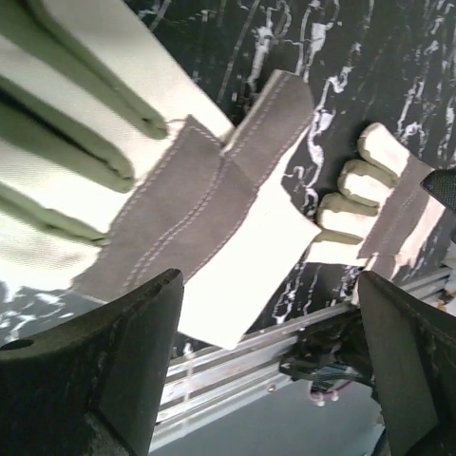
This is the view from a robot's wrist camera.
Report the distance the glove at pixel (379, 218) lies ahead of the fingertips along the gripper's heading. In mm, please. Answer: 185 mm.
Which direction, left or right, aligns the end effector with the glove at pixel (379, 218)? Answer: Right.
